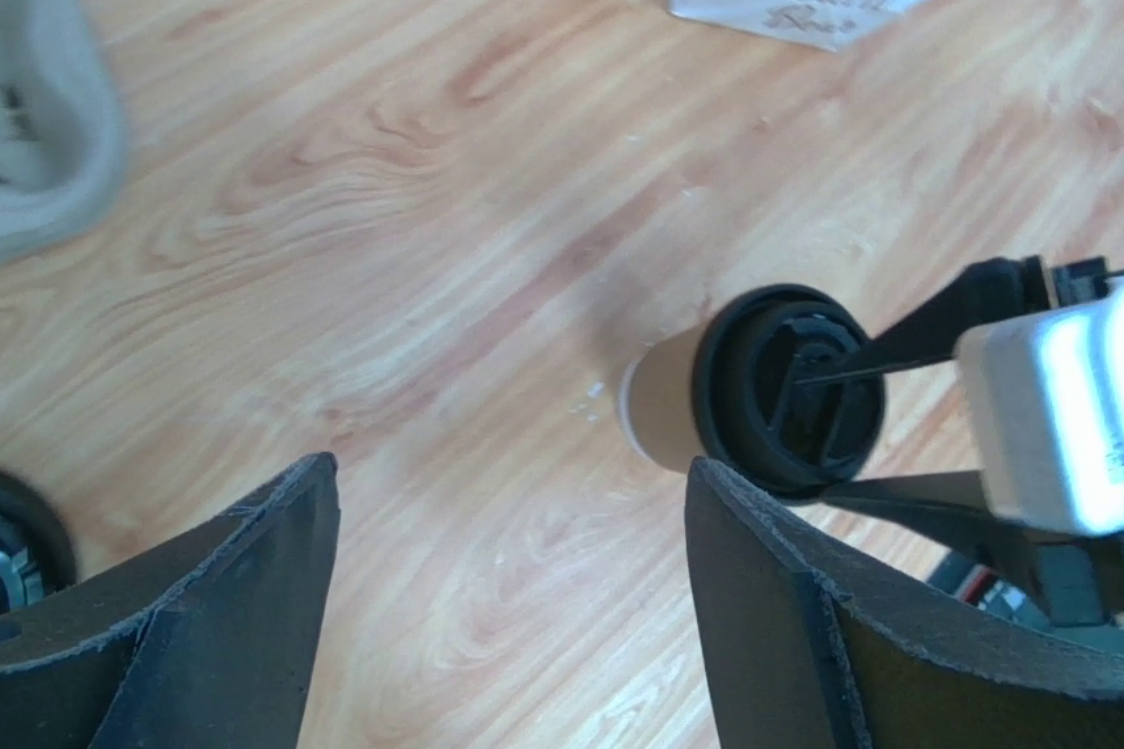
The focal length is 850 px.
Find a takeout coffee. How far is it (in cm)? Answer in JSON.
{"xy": [656, 422], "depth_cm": 37.4}
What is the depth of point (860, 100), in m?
0.49
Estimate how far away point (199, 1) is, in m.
0.35
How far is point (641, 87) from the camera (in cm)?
43.2
